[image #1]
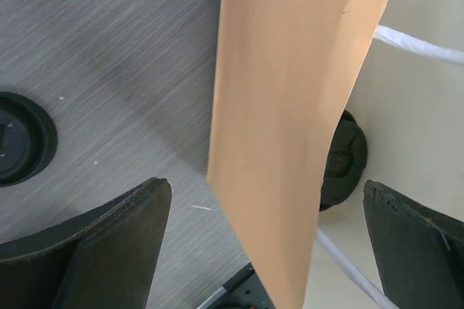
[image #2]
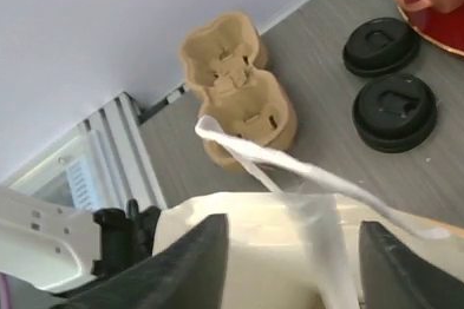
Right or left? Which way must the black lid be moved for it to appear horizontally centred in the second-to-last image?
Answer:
Right.
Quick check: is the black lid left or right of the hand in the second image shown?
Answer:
Right.
